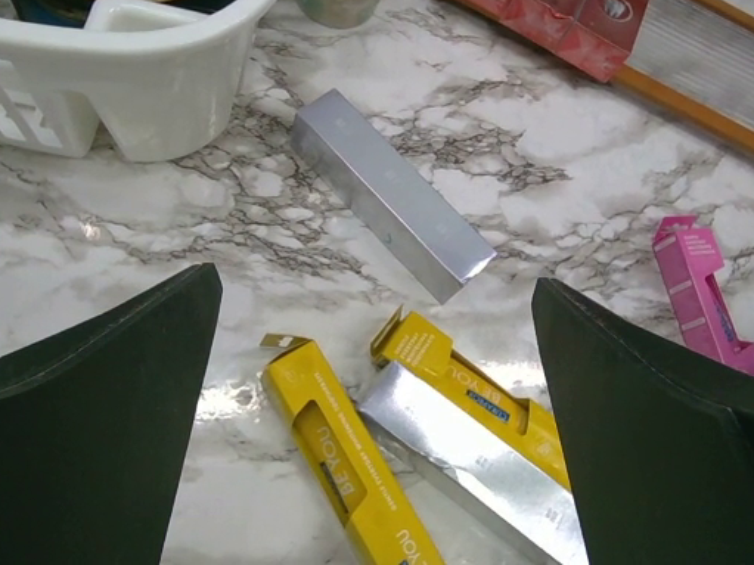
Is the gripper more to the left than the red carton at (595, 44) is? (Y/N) Y
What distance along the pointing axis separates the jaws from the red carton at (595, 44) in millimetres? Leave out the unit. 349
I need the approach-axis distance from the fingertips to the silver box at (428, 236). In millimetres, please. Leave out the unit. 161
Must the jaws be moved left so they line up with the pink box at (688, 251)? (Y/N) N
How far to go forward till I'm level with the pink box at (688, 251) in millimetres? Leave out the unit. 190
